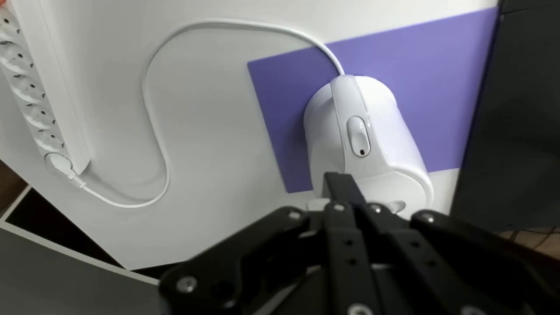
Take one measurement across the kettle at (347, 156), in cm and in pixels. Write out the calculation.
Real size ≈ 12.3 cm
Opposite edges: (310, 171), (409, 132)
Size in pixels = √((409 − 310)² + (171 − 132)²) = 106 px
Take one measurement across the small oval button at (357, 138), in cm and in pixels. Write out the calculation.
Real size ≈ 3.9 cm
Opposite edges: (352, 116), (363, 157)
Size in pixels = √((363 − 352)² + (157 − 116)²) = 42 px
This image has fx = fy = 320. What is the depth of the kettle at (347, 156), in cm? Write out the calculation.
Distance from the camera = focal length × real size / size in pixels = 320 × 12.3 / 106 = 37.1 cm
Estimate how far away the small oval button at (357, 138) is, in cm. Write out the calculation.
Distance from the camera = focal length × real size / size in pixels = 320 × 3.9 / 42 = 29.7 cm
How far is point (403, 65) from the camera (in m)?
0.42
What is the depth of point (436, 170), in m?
0.54
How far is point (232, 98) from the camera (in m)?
0.46
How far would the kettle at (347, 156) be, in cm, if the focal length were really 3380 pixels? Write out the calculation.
Distance from the camera = focal length × real size / size in pixels = 3380 × 12.3 / 106 = 392.2 cm
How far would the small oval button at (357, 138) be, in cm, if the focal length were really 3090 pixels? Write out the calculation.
Distance from the camera = focal length × real size / size in pixels = 3090 × 3.9 / 42 = 286.9 cm
